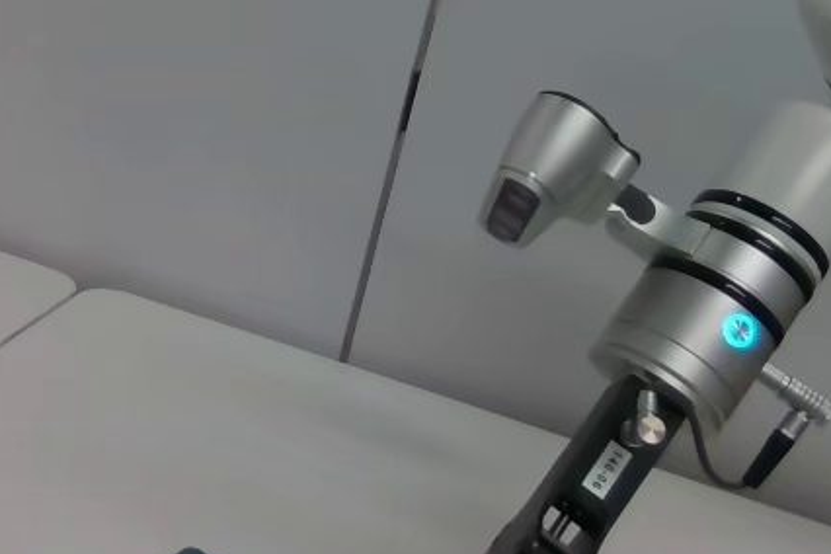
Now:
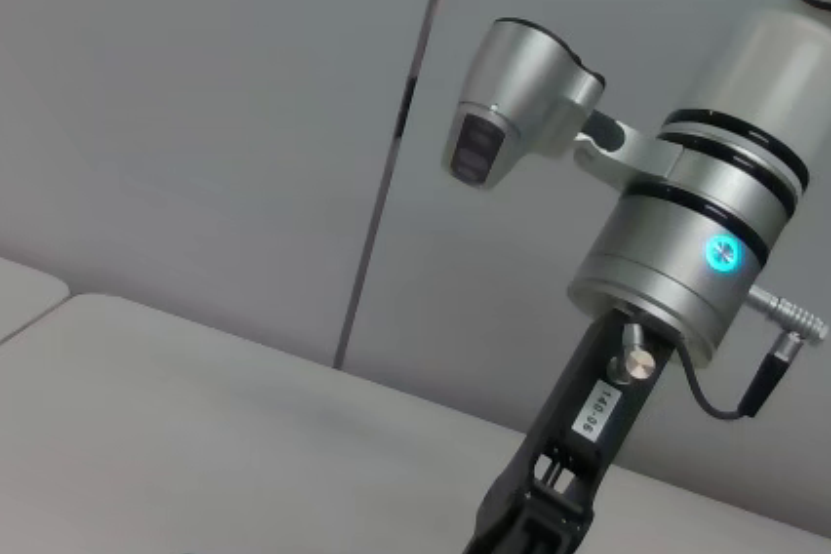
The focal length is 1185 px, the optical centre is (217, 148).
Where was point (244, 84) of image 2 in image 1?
[249, 80]
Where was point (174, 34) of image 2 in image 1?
[178, 30]
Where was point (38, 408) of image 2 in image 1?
[46, 404]
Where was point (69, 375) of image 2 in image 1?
[77, 371]
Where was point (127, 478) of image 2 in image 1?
[136, 473]
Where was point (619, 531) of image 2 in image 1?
[626, 521]
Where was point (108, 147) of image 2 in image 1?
[113, 143]
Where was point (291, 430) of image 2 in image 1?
[299, 423]
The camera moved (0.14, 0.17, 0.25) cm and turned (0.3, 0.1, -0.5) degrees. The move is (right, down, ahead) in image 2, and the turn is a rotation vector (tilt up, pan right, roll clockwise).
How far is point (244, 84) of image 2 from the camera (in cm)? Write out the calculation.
Same point in image 1: (249, 80)
Lens distortion: small
Corrected for the turn = (249, 80) rotated by (-0.3, -0.1, 0.5) degrees = (247, 86)
Shift in x = 247 − 244 = 3 px, too small to triangulate
Estimated depth ≈ 80.8 cm
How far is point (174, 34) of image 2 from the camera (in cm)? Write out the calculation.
Same point in image 1: (178, 30)
Lens distortion: small
Corrected for the turn = (178, 30) rotated by (-0.3, -0.1, 0.5) degrees = (177, 36)
Shift in x = 177 − 174 = 3 px, too small to triangulate
Estimated depth ≈ 81.5 cm
